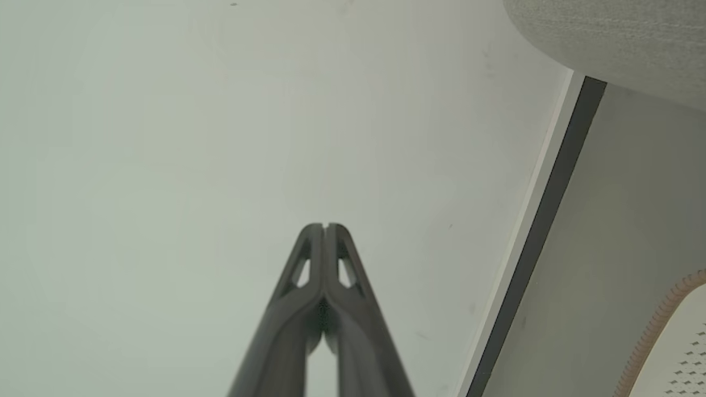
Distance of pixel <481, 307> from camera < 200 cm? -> yes
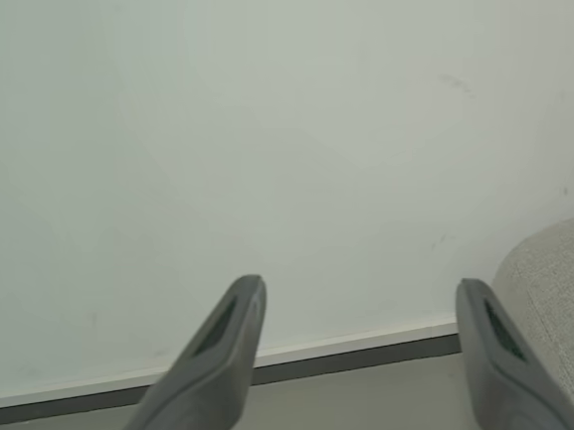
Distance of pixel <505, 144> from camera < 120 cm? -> yes
